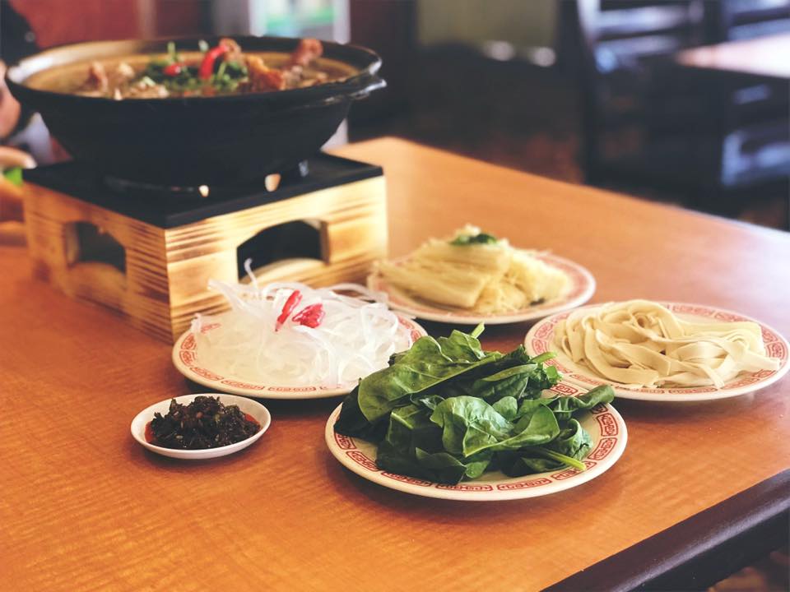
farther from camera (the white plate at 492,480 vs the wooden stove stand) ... wooden stove stand
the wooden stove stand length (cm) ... 27.5
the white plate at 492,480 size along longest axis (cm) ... 16.5
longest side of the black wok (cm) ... 26.4
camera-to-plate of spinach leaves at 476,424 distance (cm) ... 90.9
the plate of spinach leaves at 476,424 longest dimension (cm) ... 18.1
